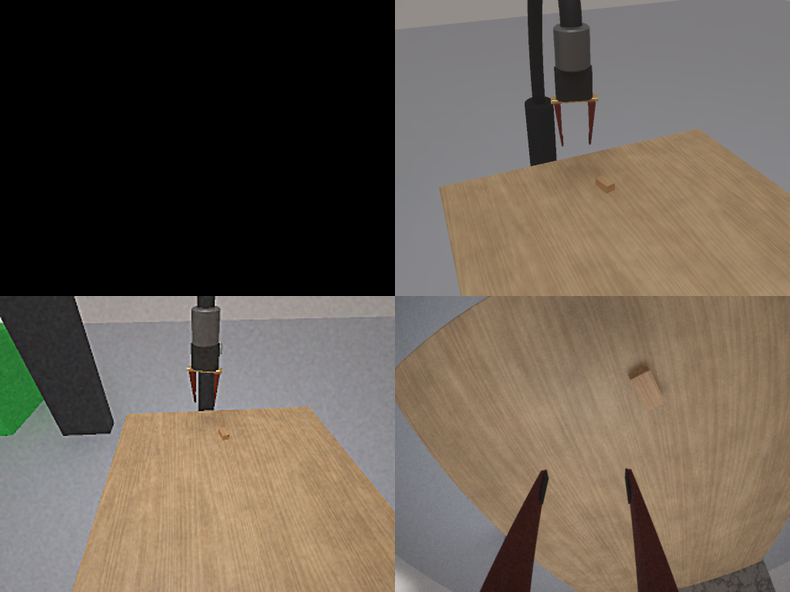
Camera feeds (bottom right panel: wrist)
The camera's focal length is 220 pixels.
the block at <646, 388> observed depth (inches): 8.8
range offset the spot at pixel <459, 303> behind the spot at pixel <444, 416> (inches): 16.6
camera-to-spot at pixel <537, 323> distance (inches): 7.9
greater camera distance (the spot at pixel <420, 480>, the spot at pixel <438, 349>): spot at pixel <420, 480>
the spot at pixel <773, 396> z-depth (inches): 9.3
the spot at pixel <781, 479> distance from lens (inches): 13.2
